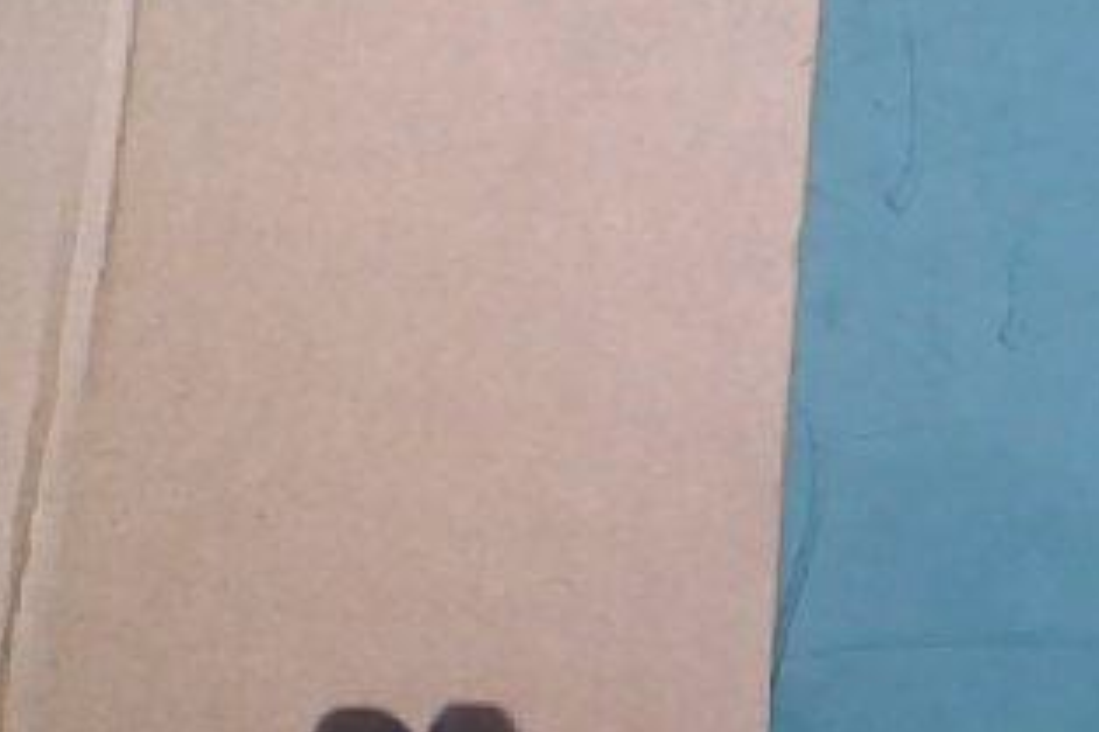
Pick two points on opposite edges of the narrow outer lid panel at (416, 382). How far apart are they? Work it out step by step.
Real size: about 9.8 cm
Opposite edges: (64, 358), (783, 407)
Apparent size = sqrt((783 - 64)^2 + (407 - 358)^2) = 721 px
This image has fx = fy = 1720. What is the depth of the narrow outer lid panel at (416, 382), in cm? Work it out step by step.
Distance = focal length * real size / apparent size = 1720 * 9.8 / 721 = 23.4 cm
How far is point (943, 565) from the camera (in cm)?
22.5
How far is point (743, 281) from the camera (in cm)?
23.4
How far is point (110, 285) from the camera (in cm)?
23.9
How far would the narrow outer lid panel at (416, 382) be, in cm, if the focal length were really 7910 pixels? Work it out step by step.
Distance = focal length * real size / apparent size = 7910 * 9.8 / 721 = 107.5 cm
